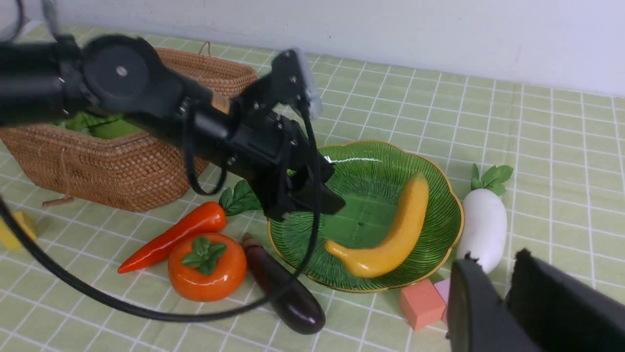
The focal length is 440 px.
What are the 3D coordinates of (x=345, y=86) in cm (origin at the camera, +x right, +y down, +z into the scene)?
(4.3, -18.0, 82.0)

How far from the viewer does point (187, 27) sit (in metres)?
0.95

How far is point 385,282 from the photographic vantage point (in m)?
0.51

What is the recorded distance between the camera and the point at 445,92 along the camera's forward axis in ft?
2.60

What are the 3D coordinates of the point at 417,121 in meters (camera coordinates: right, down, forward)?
(0.160, -0.103, 0.740)

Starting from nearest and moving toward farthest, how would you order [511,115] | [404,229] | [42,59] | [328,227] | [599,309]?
[599,309] < [42,59] < [404,229] < [328,227] < [511,115]

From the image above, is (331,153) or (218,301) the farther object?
(331,153)

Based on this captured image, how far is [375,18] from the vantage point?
2.602 feet

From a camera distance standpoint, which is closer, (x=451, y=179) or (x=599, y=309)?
(x=599, y=309)

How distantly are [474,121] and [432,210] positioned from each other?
0.760 feet

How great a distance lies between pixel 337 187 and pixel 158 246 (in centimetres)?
25.1

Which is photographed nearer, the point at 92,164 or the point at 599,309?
the point at 599,309

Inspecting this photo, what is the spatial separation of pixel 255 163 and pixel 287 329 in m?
0.21

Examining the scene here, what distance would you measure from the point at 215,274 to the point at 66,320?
0.19 meters

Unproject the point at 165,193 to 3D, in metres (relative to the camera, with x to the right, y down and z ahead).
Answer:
(-0.218, 0.014, 0.618)

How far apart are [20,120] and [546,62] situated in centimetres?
75.2

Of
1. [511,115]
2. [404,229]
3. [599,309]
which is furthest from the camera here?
[511,115]

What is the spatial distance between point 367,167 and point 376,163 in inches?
0.53

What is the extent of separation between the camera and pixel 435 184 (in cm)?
59.8

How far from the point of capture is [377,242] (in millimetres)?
574

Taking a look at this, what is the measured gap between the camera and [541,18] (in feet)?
2.29

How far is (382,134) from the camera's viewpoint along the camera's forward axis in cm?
72.2

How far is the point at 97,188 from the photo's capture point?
60.5 centimetres
